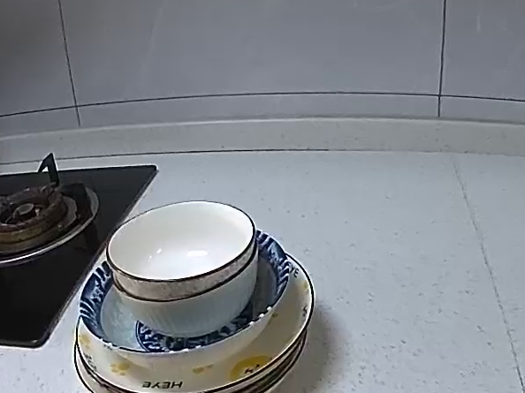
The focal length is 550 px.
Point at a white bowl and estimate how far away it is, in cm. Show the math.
Location: (173, 252)
Opposite edges: (110, 268), (254, 232)
Size in pixels = sqrt((254 - 110)^2 + (268 - 232)^2) = 148 px
Real size: about 10.9 cm
Distance from the camera = focal length * real size / size in pixels = 550 * 10.9 / 148 = 40.5 cm
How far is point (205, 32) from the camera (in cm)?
73.5
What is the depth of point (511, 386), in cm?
42.1
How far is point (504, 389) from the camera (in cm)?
41.9
